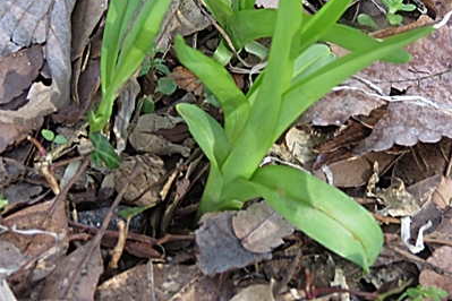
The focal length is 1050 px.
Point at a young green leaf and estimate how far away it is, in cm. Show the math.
Pixel: (321, 213)
Edges: (257, 170), (380, 251)
Apparent size = √((380 - 257)² + (251 - 170)²) = 147 px
True size ≈ 5.7 cm
Depth = focal length · true size / apparent size = 1050 · 5.7 / 147 = 40.7 cm
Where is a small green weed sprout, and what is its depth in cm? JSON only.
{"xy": [129, 33], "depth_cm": 42.2}
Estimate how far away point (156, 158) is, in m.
0.465
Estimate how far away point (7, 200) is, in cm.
43.2
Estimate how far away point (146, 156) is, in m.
0.465
